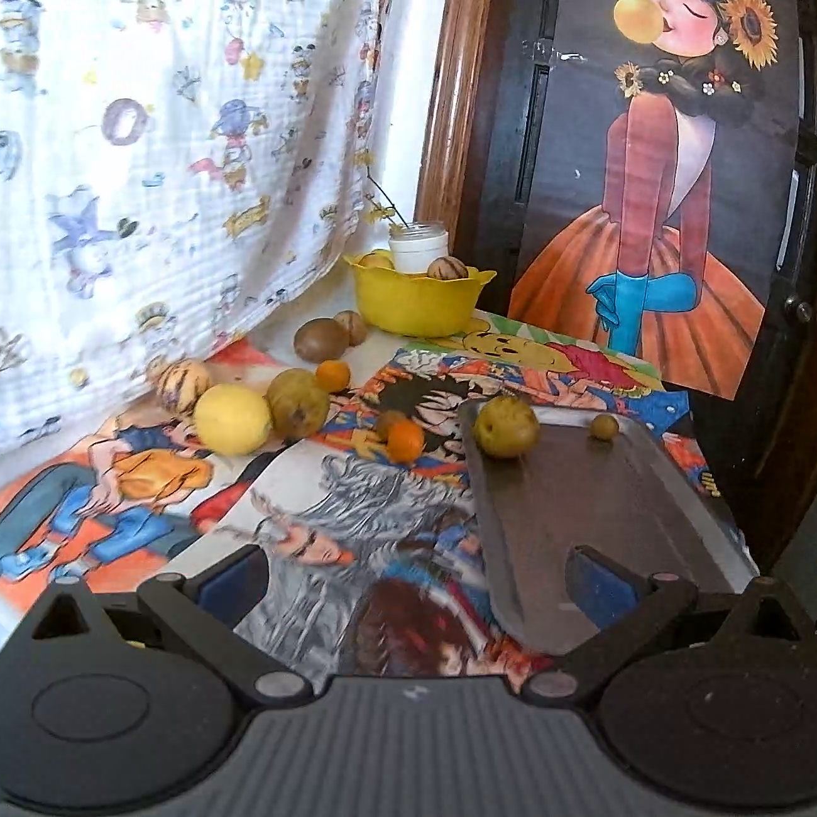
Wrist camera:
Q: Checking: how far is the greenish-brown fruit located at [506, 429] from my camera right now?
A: 35.9 centimeters
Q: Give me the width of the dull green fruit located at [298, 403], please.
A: 4.9 centimeters
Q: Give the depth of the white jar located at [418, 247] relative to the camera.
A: 57.7 centimeters
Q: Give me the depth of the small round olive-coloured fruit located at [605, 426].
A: 43.2 centimeters
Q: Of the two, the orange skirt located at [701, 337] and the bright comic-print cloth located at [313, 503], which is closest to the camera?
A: the bright comic-print cloth
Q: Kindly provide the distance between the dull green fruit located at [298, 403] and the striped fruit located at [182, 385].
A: 9.8 centimeters
